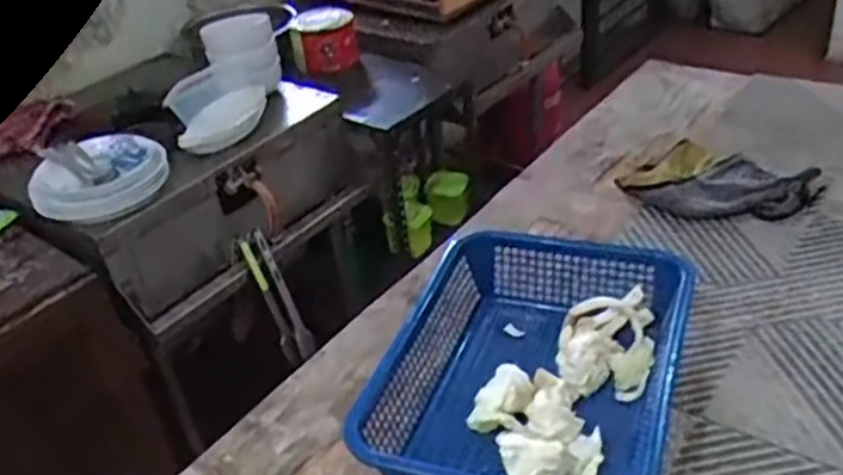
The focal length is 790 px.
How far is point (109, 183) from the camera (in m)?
1.32
